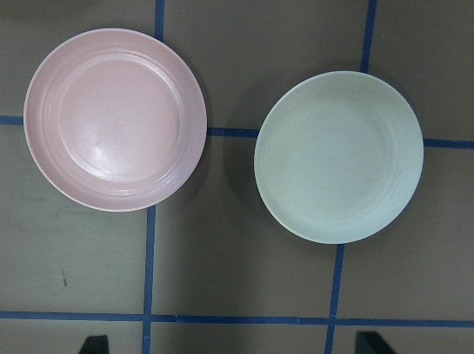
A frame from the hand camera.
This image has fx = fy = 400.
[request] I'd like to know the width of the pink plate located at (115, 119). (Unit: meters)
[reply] About 0.203 meters across.
